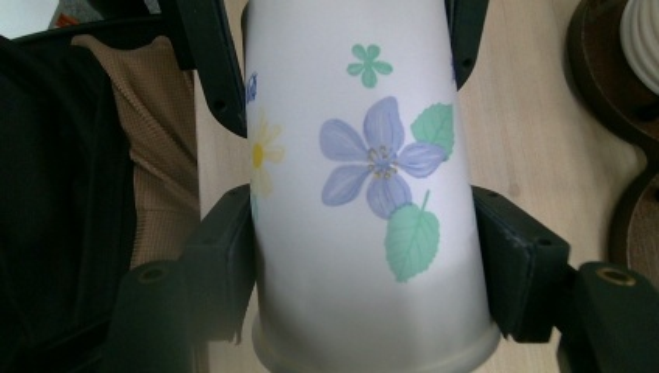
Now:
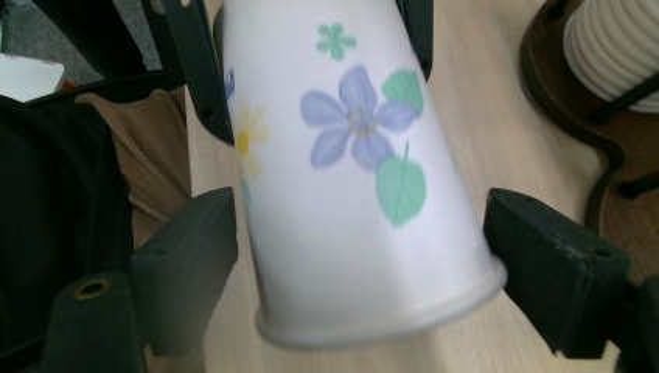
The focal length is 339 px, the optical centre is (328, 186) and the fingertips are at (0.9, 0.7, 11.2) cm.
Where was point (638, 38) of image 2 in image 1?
out of view
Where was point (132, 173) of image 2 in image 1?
[134, 128]
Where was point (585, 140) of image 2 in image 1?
[625, 137]
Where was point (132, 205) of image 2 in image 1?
[134, 163]
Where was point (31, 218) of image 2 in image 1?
[29, 172]
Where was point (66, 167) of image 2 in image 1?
[64, 118]
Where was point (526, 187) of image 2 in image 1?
[553, 182]
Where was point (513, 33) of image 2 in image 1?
[564, 6]
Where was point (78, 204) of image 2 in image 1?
[77, 159]
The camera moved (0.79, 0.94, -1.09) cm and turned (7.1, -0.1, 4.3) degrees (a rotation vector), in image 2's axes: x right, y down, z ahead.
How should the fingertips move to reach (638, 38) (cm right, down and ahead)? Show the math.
Match in image 1: out of view, so can't triangulate
Depth: about 13.7 cm
Right of the camera = (x - centre x) * depth / focal length = (638 - 328) * 13.7 / 339 = 12.5 cm
Down from the camera = (y - centre y) * depth / focal length = (38 - 186) * 13.7 / 339 = -6.0 cm
From the fingertips = (right, down, depth) - fingertips = (12.5, -6.0, 13.7) - (0.9, 0.7, 11.2) = (11.6, -6.7, 2.5) cm
Is that point where the fingertips would close? no
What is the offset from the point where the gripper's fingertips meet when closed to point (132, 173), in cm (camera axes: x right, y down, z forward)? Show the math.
Match in image 1: (134, 128)
Lens distortion: small
With the camera's turn undone = (134, 128) rotated by (-7.1, 0.1, -4.3) degrees = (135, 185)
Disparity in y = 185 - 173 = 12 px
Pixels from centre = 185 - 186 = -1 px
Depth = (focal length * move down - pixels from centre * move ahead) / disparity = (339 * 0.94 - (-1) * (-1.09)) / 12 = (318.66 - 1.09) / 12 = 317.57 / 12 = 26.5 cm
Right of the camera = (x - centre x) * depth / focal length = (132 - 328) * 26.5 / 339 = -15.3 cm
Down from the camera = (y - centre y) * depth / focal length = (173 - 186) * 26.5 / 339 = -1.0 cm
From the fingertips = (right, down, depth) - fingertips = (-15.3, -1.0, 26.5) - (0.9, 0.7, 11.2) = (-16.2, -1.7, 15.3) cm
Is that point where the fingertips would close? no
